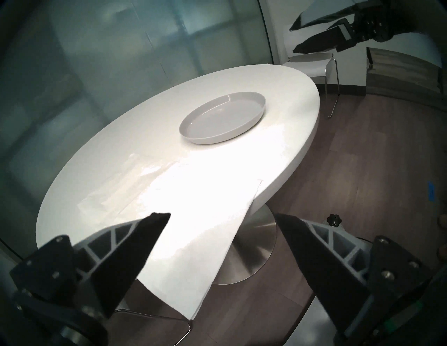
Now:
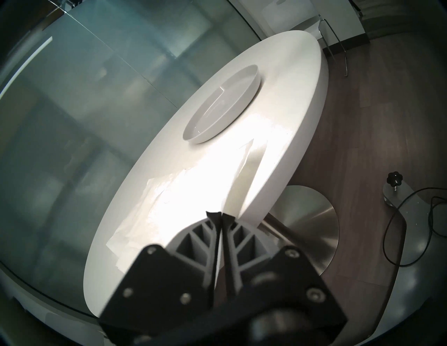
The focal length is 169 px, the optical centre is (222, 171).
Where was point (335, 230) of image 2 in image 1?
[270, 244]
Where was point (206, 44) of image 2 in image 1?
[221, 33]
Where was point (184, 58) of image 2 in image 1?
[195, 38]
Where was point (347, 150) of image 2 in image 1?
[303, 181]
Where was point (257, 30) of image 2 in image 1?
[272, 41]
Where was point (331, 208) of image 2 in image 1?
[273, 223]
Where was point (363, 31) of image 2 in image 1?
[364, 84]
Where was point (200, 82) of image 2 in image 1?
[201, 69]
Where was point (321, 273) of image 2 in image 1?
[247, 277]
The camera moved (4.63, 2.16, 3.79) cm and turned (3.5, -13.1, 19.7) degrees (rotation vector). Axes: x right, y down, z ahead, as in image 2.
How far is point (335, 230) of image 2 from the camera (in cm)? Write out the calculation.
Match in image 1: (270, 244)
Lens distortion: too large to triangulate
Estimated depth ≈ 68.9 cm
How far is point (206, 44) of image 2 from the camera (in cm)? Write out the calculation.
Match in image 1: (221, 33)
Lens distortion: too large to triangulate
Estimated depth ≈ 124.4 cm
